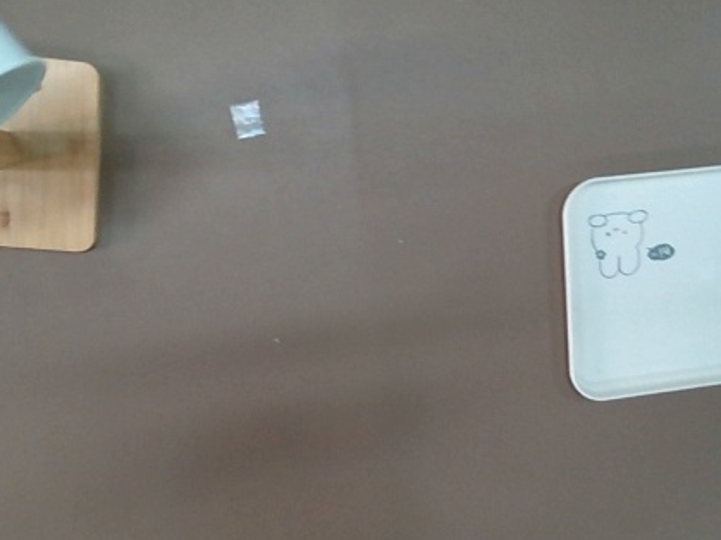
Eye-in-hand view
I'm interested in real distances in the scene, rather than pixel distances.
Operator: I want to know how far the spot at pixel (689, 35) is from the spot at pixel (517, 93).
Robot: Around 174 mm.
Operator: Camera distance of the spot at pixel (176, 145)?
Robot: The depth is 590 mm.
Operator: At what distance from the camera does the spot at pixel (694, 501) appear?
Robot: I'd say 689 mm.
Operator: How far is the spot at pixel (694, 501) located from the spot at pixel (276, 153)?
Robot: I'd say 561 mm.
